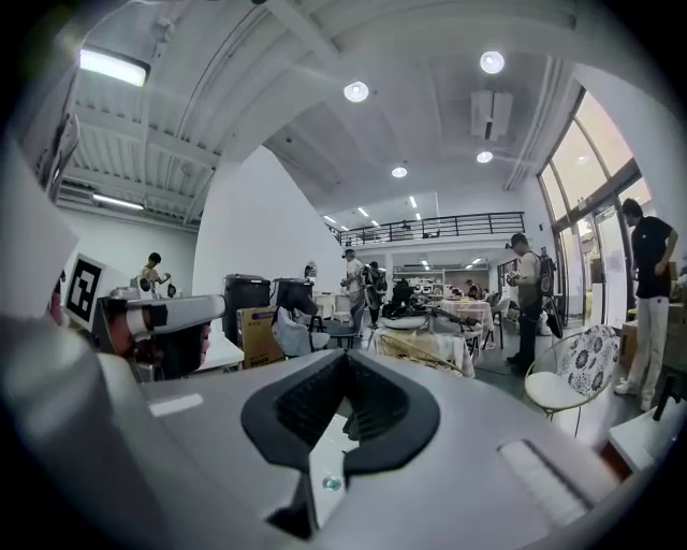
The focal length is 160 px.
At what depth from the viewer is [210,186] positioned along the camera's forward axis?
4.201 ft

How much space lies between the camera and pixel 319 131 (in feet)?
13.98

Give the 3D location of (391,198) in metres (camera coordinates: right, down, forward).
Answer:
(1.878, -3.142, 6.537)

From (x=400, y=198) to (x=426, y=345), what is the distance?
7018 millimetres

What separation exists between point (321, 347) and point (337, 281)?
3303 mm

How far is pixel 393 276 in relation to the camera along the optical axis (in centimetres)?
628.0

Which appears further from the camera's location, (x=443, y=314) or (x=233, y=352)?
(x=443, y=314)

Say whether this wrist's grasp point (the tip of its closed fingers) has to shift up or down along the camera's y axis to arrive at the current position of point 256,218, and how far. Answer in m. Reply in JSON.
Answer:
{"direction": "up", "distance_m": 0.914}

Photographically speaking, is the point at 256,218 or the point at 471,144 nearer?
the point at 256,218

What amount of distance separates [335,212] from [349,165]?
8.219ft

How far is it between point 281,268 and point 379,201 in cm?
555.6

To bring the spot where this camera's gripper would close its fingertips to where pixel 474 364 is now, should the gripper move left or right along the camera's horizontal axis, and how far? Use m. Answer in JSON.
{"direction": "right", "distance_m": 1.624}

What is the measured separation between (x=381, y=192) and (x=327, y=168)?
8.220ft

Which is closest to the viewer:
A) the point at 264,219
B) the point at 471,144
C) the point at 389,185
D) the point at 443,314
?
the point at 443,314

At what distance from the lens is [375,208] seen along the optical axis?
7.66 metres

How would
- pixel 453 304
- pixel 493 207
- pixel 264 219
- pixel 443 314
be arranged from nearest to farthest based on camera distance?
pixel 443 314 → pixel 453 304 → pixel 264 219 → pixel 493 207

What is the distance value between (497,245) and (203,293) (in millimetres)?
6964

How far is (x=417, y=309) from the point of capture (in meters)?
1.23

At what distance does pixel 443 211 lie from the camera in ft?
19.46

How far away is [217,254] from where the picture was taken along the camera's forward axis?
4.473ft

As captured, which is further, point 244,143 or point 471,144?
point 471,144

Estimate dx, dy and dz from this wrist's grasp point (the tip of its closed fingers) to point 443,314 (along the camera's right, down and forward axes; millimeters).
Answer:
(712, 266, 962)

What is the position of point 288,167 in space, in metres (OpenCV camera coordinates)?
(-2.475, -4.313, 5.836)

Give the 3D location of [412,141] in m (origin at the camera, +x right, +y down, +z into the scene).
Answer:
(2.073, -4.141, 4.155)

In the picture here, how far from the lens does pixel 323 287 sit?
158.97 inches

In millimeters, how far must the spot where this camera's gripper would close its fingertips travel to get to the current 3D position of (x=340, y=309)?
4128

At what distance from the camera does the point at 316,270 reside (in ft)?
12.53
